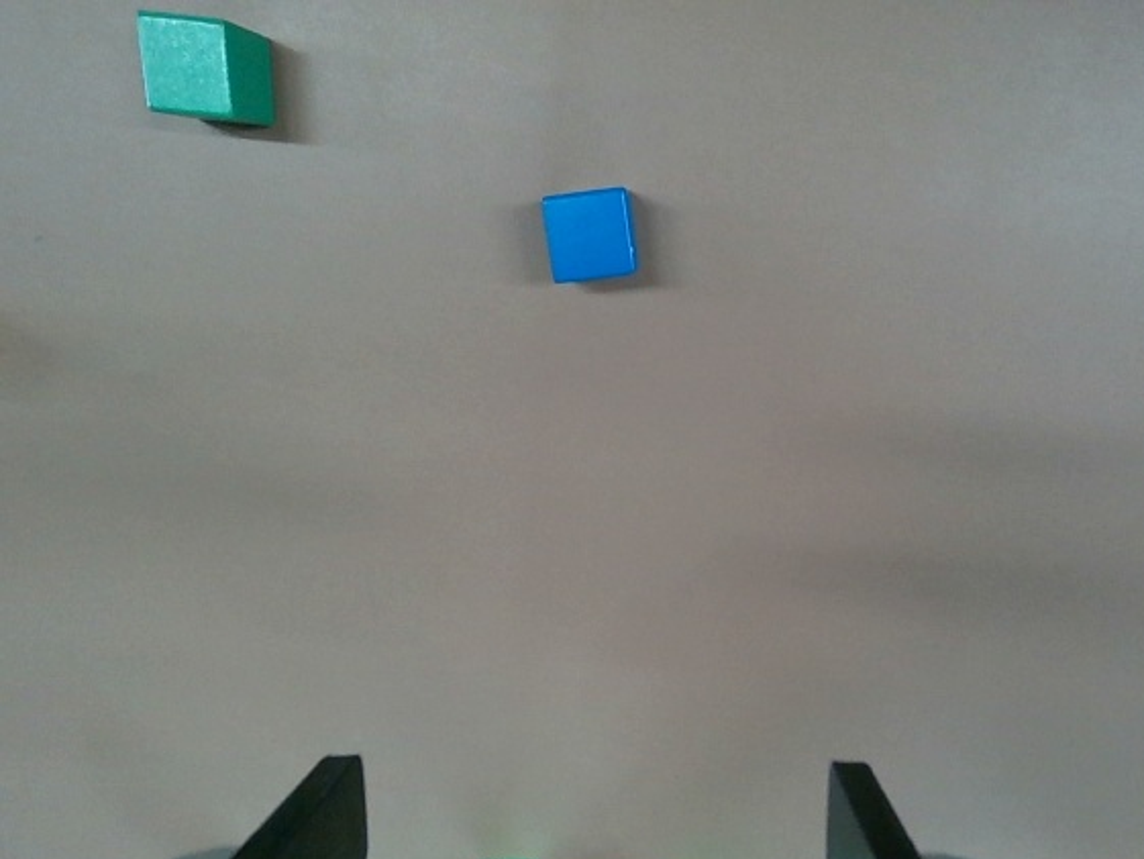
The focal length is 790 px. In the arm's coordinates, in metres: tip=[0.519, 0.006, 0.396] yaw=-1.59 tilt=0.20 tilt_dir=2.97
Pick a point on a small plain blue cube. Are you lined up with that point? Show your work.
Small plain blue cube: pixel (586, 223)
Spot straight below the gripper: (652, 400)
Gap right in the image ≈ -0.036 m
Gap up in the image ≈ 0.114 m
Image right, in the arm's axes = (cos(yaw), sin(yaw)) = (cos(-1.59), sin(-1.59)) = (-0.019, -1.000)
Image up, in the arm's axes = (-sin(yaw), cos(yaw)) = (1.000, -0.019)
Move = gap right × image right + gap up × image up = -0.036 × (-0.019, -1.000) + 0.114 × (1.000, -0.019) = (0.115, 0.034) m
New position = tip + move = (0.519, 0.006) + (0.115, 0.034) = (0.634, 0.040) m
Length of the move = √(0.115² + 0.034²) = 0.120 m
Lined up (within 0.02 m)? 0.120 ≥ 0.02, so no
